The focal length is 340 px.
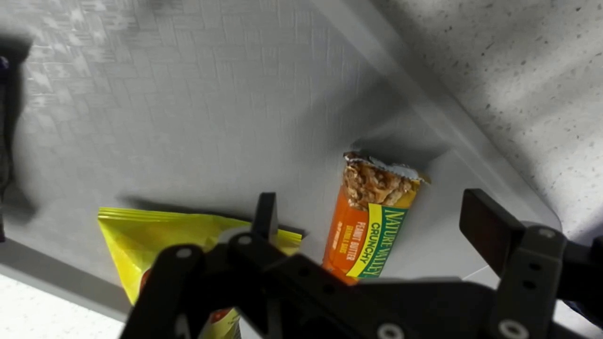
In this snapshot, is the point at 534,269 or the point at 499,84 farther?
the point at 499,84

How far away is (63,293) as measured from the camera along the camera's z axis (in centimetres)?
26.5

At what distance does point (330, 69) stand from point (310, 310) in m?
0.133

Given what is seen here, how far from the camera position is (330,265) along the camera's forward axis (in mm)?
242

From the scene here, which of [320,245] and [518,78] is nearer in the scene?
[518,78]

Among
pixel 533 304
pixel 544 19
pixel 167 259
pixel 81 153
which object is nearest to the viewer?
pixel 533 304

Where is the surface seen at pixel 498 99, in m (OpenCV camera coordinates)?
(0.111, -0.038, 0.198)

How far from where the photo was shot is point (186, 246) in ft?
0.359

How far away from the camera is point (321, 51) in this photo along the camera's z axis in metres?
0.177

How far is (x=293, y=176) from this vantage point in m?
0.223

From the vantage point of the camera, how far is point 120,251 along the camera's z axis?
20.5 centimetres

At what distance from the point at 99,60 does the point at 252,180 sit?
107 millimetres

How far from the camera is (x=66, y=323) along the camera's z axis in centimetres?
32.1

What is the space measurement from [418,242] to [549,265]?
0.176m

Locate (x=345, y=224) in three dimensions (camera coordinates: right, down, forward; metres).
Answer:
(0.026, 0.037, 0.218)

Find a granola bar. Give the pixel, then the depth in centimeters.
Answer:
(370,226), 21.5 centimeters

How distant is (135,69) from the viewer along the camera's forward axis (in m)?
0.181

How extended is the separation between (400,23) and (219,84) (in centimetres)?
9.9
